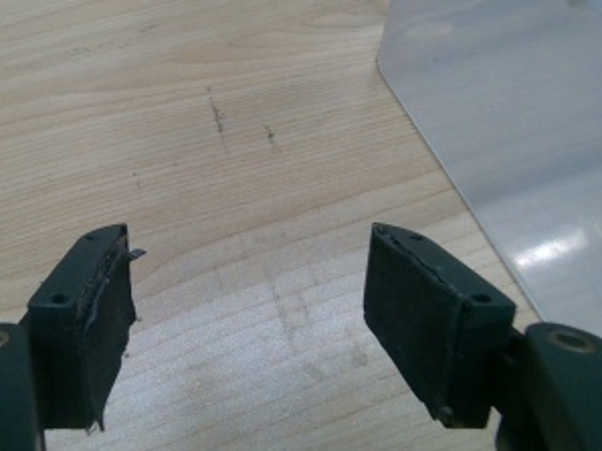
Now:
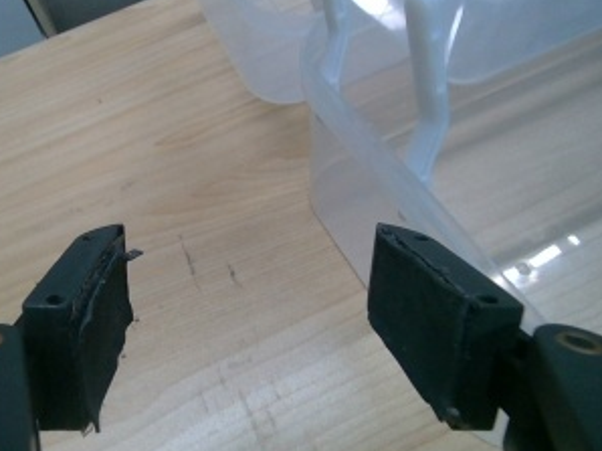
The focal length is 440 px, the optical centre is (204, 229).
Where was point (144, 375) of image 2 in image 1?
[146, 240]
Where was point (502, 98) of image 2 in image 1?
out of view
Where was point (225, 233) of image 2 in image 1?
[265, 90]
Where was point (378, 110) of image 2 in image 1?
out of view
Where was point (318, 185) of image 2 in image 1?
[396, 34]
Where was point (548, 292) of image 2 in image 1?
out of view
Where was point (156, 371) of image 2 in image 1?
[162, 236]
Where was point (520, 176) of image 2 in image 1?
out of view
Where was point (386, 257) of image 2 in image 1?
on the gripper
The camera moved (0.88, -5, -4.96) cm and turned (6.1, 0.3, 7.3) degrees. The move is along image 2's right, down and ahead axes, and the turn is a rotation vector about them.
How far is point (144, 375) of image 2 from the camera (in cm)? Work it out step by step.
Same point in image 1: (146, 240)
Lens distortion: small
With the camera's turn undone = (146, 240) rotated by (-6.1, -0.3, -7.3) degrees = (148, 295)
Parallax in y = 295 − 375 = -80 px
Pixels from centre = 295 − 229 = 66 px
Depth = (focal length × move down − pixels from centre × move ahead) / parallax = (440 × (-5) − 66 × (-4.96)) / (-80) = (-2200 − (-327.36)) / (-80) = -1872.64 / (-80) = 23.4 cm
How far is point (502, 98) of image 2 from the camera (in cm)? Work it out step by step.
Same point in image 1: out of view, so can't triangulate
Depth ≈ 28.5 cm
